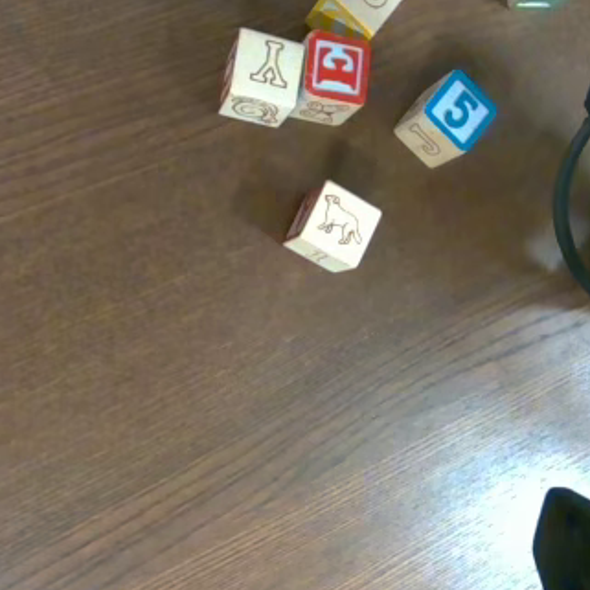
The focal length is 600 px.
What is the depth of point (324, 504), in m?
0.30
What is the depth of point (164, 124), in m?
0.28
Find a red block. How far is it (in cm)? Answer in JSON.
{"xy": [337, 74], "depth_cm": 27.0}
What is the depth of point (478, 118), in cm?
28.6
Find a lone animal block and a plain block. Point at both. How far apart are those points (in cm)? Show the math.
Lone animal block: at (333, 221), depth: about 26.8 cm
Plain block: at (260, 78), depth: about 26.2 cm
Offset in the image plane: about 7.0 cm
Depth offset = 26.8 - 26.2 = 0.6 cm
Straight-line distance = sqrt(offset in the image plane^2 + depth offset^2) = sqrt(7.0^2 + 0.6^2) = 7.0 cm
